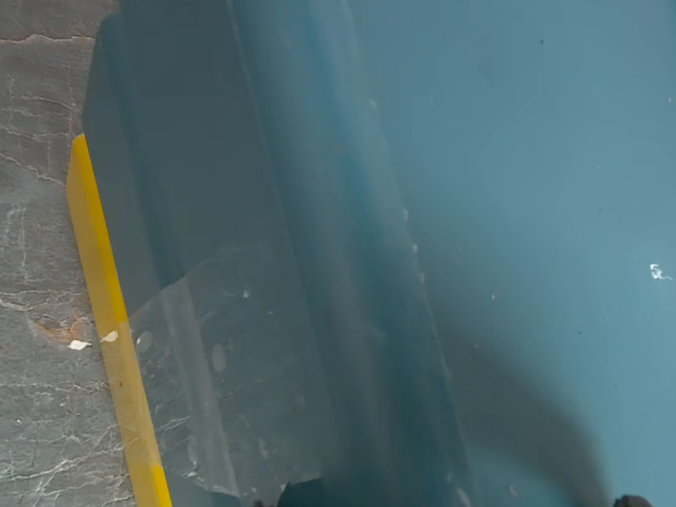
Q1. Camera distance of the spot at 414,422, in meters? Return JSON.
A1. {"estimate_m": 0.062}

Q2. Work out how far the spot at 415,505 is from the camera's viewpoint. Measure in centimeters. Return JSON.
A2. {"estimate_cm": 6.0}

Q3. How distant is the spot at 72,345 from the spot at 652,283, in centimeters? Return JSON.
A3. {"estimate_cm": 24.5}

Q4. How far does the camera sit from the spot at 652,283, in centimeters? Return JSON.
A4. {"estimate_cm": 10.8}

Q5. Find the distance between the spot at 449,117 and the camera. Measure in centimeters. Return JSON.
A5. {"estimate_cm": 8.5}

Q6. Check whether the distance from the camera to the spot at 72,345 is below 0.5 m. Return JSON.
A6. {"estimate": true}

